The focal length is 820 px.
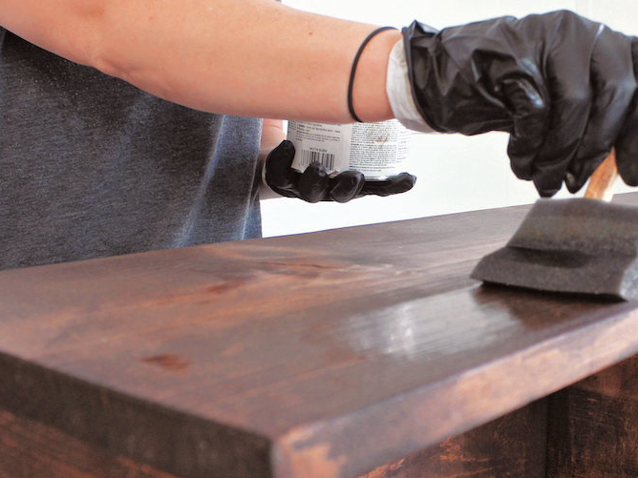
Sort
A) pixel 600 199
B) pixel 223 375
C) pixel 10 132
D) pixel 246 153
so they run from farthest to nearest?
pixel 246 153 → pixel 10 132 → pixel 600 199 → pixel 223 375

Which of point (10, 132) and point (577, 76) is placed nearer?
point (577, 76)

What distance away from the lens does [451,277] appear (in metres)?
0.63

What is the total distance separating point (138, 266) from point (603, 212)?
1.21 feet

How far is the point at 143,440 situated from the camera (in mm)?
355

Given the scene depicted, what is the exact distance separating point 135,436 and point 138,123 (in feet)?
2.70

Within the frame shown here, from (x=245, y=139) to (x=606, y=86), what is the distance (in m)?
0.79

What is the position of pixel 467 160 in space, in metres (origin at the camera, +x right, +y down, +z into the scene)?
(0.52, -0.28, 2.85)

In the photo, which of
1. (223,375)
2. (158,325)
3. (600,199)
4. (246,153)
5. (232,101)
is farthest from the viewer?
(246,153)

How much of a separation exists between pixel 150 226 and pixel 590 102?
0.74 meters

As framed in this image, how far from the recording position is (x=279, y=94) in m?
0.69

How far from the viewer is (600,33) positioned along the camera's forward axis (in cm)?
57

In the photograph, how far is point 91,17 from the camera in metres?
0.79

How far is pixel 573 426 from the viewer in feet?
3.37

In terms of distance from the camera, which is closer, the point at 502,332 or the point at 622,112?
the point at 502,332

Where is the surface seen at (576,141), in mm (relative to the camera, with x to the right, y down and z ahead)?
(187, -71, 580)

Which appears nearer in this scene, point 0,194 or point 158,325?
point 158,325

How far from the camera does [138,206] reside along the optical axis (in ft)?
3.79

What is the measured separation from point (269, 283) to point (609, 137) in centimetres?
27

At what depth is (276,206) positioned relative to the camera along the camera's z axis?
7.49 ft

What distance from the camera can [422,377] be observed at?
0.37 metres

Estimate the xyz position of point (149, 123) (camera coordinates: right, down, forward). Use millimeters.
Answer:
(-227, -156, 1142)

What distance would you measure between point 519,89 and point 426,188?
84.5 inches
